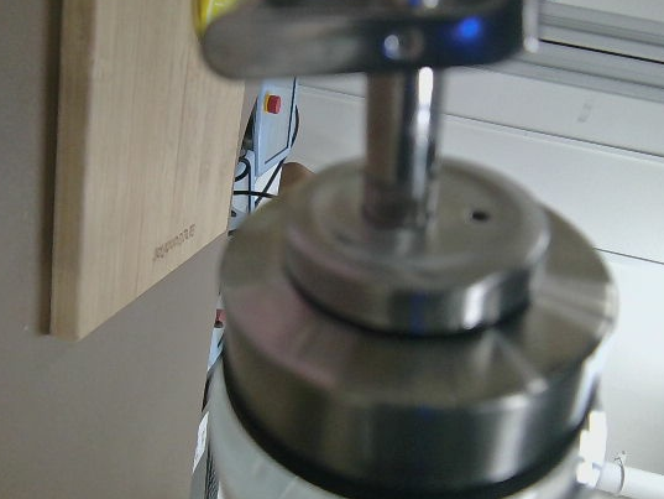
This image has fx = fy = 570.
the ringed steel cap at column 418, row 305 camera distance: 11.4 cm
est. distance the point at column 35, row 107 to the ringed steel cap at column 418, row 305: 21.5 cm
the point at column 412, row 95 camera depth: 11.0 cm
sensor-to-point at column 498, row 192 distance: 15.1 cm
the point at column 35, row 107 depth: 25.1 cm
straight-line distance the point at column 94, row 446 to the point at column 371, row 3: 38.3 cm
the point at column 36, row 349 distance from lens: 29.6 cm
